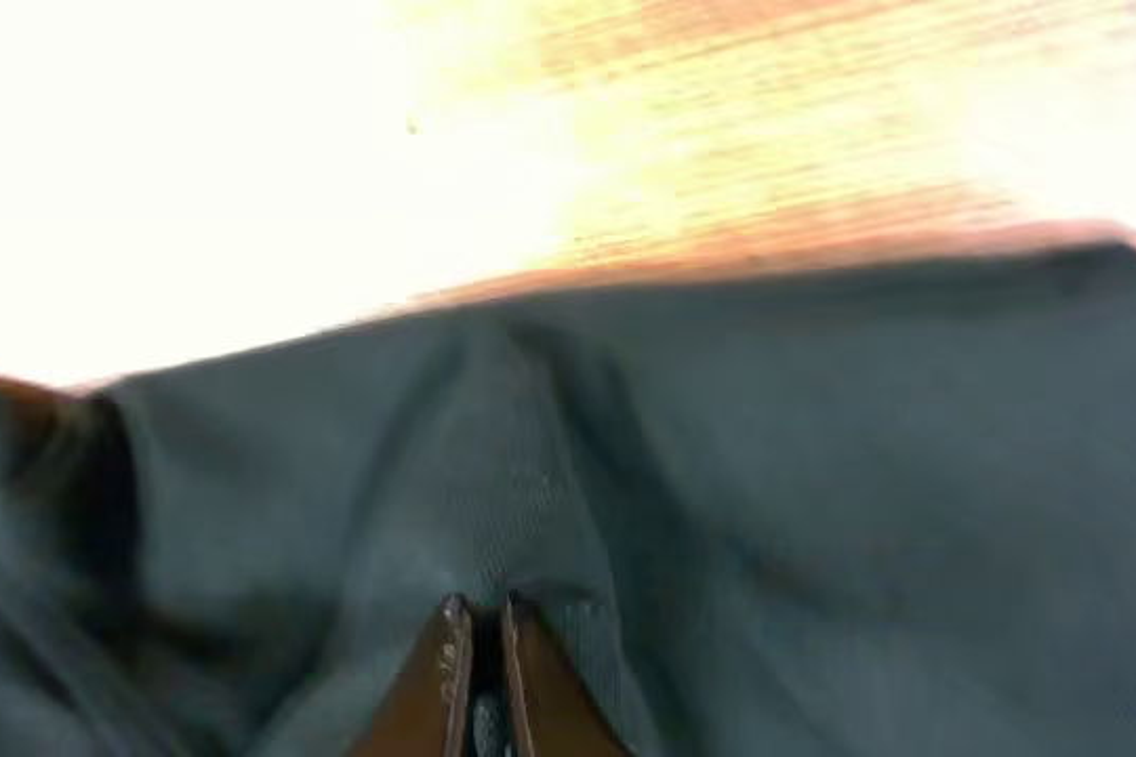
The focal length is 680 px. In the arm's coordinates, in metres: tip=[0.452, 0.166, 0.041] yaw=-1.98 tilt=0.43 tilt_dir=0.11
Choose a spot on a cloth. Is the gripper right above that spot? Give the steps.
Cloth: pixel (813, 482)
Where the gripper would land: (537, 557)
Offset right in the image ≈ 0.050 m
Offset up in the image ≈ 0.013 m
Image right, in the arm's axes = (cos(yaw), sin(yaw)) = (cos(-1.98), sin(-1.98)) = (-0.398, -0.917)
Image up, in the arm's axes = (-sin(yaw), cos(yaw)) = (0.917, -0.398)
Move = offset right * image right + offset up * image up = 0.050 * (-0.398, -0.917) + 0.013 * (0.917, -0.398) = (-0.008, -0.051) m
Goal = tip + move = (0.452, 0.166) + (-0.008, -0.051) = (0.444, 0.115) m
Distance to move = sqrt((-0.008)^2 + (-0.051)^2) = 0.052 m
Lined up (within 0.02 m)? 0.052 >= 0.02, so no
